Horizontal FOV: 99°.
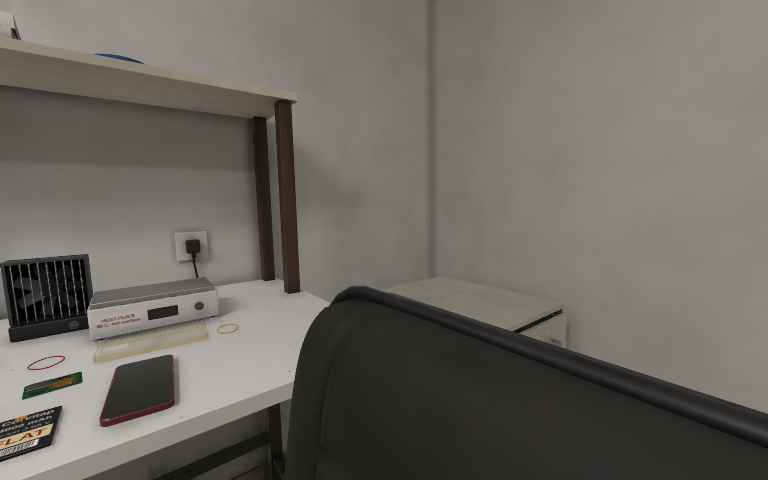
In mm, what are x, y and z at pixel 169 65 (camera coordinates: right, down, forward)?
(-599, -487, 926)

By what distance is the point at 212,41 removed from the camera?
0.985 metres

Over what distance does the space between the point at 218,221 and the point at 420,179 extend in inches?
34.88

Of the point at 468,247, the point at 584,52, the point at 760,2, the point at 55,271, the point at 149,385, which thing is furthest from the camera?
the point at 468,247

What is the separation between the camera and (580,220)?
1.082 m

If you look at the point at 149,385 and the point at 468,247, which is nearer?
the point at 149,385

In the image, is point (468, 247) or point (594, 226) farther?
point (468, 247)

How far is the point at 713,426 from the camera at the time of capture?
0.301ft

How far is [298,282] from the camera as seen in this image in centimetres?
93.6

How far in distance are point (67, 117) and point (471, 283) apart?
1348 mm

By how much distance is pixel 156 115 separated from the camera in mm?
917

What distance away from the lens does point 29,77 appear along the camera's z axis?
27.09 inches

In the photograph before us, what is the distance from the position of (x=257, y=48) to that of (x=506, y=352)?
122.5cm

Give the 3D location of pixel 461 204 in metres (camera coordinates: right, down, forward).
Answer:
(0.341, -0.156, 1.458)

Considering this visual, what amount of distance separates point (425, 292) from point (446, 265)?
352mm

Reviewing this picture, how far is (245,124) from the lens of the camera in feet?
3.478

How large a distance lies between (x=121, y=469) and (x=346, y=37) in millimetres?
1565

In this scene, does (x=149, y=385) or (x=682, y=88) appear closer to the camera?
(x=149, y=385)

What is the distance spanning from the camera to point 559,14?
3.540ft

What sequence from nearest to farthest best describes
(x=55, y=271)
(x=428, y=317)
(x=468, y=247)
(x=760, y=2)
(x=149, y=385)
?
1. (x=428, y=317)
2. (x=149, y=385)
3. (x=55, y=271)
4. (x=760, y=2)
5. (x=468, y=247)

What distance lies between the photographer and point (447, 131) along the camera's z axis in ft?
4.873

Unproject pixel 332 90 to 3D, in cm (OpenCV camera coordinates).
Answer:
(-19.2, -55.7, 123.7)

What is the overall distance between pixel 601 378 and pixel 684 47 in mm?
1151
